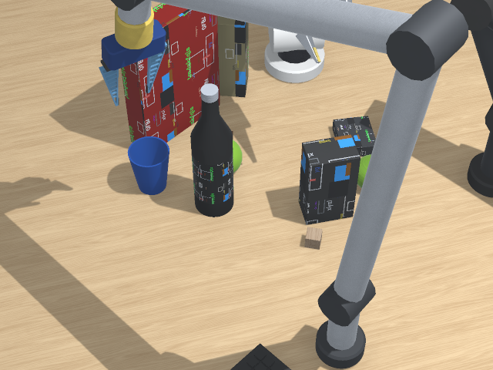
### distance from the cup near column 147, row 156 to the box near column 328, row 179? In metres, please.
0.37 m

### the cup near column 147, row 156 vs point column 302, row 8, which is further away
The cup near column 147, row 156

### What's the depth of point column 306, row 45 in this frame? In metres, please.
1.64 m

### Is the box near column 328, row 179 in excess of 0.8 m from the lens?
Yes

### Quick one: depth of point column 156, row 144? In metres, please.
1.85 m

### For my depth test, please say which of point column 330, row 229 and point column 449, row 69 is the farther object.
Point column 449, row 69

